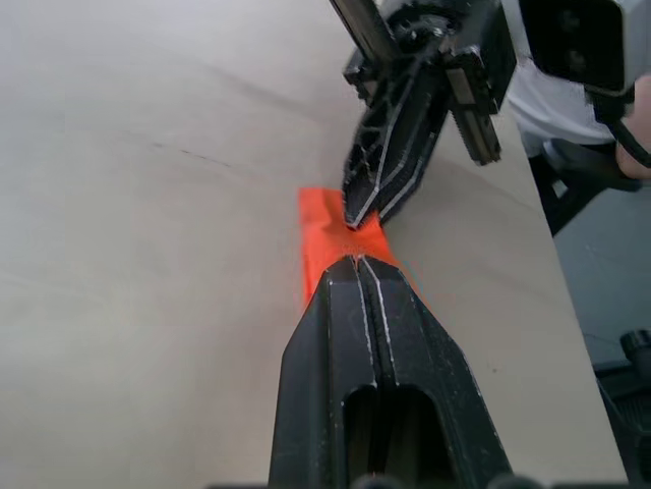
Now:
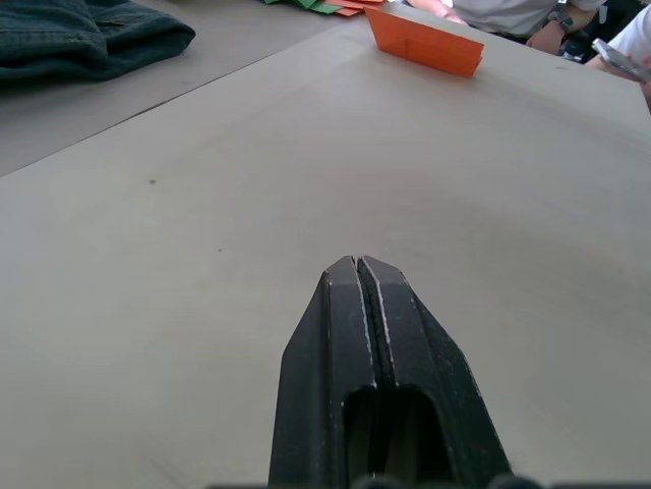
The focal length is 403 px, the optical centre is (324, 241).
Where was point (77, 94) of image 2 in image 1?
out of view
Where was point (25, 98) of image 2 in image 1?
out of view
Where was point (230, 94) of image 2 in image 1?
out of view
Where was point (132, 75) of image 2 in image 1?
out of view
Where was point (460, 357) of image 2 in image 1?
on the gripper
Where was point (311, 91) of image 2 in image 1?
out of view
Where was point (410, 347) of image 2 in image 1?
on the gripper
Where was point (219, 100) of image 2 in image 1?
out of view
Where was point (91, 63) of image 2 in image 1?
out of view
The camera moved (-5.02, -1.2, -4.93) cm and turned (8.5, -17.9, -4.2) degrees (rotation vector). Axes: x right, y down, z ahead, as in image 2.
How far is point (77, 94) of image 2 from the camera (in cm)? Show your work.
In image 1: out of view, so can't triangulate
Depth ≈ 30.3 cm
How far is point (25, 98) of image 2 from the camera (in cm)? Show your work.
In image 1: out of view, so can't triangulate
Depth ≈ 28.8 cm
